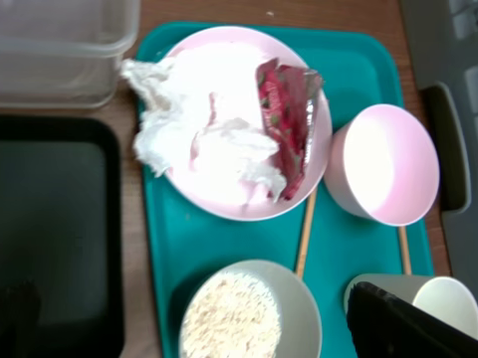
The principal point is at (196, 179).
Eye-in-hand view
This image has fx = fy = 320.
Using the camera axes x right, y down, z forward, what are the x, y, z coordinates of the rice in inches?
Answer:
(1.3, 4.8, 11.1)
